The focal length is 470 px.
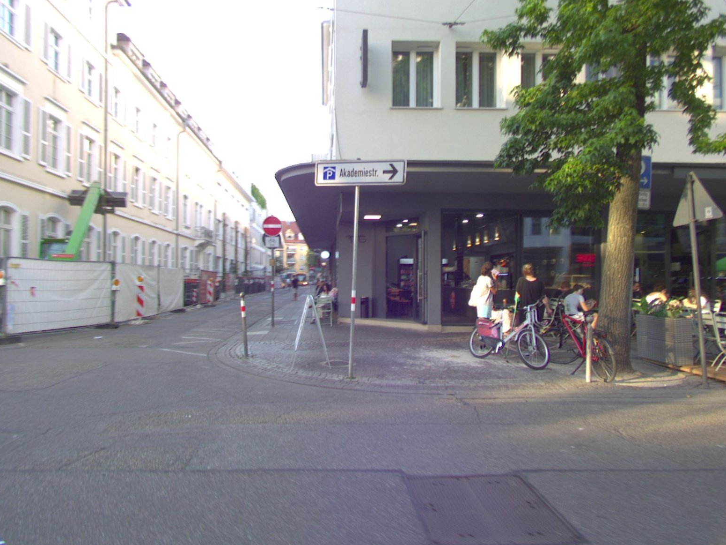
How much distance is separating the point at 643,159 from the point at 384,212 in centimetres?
603

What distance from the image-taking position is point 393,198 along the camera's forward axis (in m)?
11.8

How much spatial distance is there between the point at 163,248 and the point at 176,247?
2.86m

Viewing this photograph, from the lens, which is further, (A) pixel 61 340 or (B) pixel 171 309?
(B) pixel 171 309

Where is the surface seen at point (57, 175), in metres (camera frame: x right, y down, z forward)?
(-12.61, -3.88, 18.34)

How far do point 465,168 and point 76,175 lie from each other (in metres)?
18.3

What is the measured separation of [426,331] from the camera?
11.8 m

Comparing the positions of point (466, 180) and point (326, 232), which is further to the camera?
point (326, 232)

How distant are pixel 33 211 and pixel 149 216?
11.7 meters

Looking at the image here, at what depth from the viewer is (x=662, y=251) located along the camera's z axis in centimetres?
2542

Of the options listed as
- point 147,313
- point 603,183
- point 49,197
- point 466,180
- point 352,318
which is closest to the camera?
point 603,183

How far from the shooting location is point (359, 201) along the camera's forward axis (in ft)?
38.5

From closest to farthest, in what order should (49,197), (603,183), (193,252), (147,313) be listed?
(603,183)
(147,313)
(49,197)
(193,252)

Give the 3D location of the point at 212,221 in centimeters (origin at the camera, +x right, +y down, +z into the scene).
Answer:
(-1511, -496, 4581)

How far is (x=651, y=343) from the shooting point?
853cm

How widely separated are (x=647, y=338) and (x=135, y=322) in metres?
13.9

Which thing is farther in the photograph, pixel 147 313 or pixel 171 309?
pixel 171 309

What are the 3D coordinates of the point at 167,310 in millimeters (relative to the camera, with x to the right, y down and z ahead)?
(-7880, 1513, 18312)

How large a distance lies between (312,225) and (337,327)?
706 centimetres

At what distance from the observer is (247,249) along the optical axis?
216 feet

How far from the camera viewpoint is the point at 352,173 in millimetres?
6928

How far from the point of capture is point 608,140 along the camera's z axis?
260 inches

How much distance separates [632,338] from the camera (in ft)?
25.0
